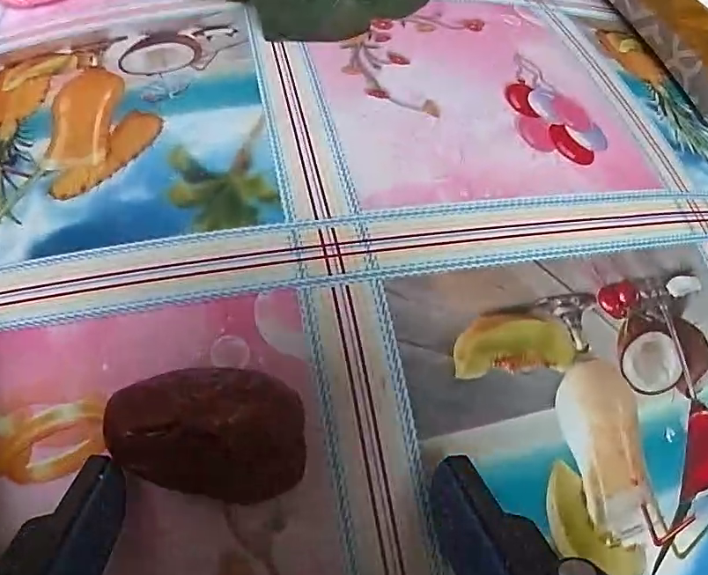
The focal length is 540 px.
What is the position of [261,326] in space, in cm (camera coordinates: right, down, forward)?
(-2.4, 1.0, 13.8)

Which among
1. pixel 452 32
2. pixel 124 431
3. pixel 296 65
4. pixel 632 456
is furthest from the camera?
pixel 452 32

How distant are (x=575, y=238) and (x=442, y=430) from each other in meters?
0.080

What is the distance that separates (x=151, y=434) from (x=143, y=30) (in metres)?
0.182

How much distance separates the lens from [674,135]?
20.6 cm

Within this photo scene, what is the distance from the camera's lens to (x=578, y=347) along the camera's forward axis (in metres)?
0.145

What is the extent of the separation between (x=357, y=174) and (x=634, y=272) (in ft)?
0.315

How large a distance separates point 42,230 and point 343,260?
9.2 centimetres

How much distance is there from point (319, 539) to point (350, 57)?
17.1cm

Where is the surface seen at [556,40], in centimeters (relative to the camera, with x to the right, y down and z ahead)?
(10.0, -11.9, 22.9)

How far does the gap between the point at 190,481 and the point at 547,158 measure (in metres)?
0.157

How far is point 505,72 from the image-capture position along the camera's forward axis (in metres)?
0.207

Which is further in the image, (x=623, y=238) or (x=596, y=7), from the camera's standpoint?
(x=596, y=7)

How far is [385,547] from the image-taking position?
0.374 feet

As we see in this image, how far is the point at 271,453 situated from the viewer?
103 mm

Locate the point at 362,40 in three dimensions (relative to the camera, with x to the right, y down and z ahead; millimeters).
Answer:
(6, -102, 208)

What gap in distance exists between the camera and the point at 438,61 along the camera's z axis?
0.205 meters

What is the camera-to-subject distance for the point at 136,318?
0.135 metres

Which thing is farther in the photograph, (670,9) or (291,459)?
(670,9)

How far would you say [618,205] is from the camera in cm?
17.6

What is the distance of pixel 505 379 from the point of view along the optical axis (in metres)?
0.138

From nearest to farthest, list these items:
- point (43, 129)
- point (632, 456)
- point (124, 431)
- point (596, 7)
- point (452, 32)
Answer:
point (124, 431) → point (632, 456) → point (43, 129) → point (452, 32) → point (596, 7)

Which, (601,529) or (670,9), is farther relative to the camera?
(670,9)
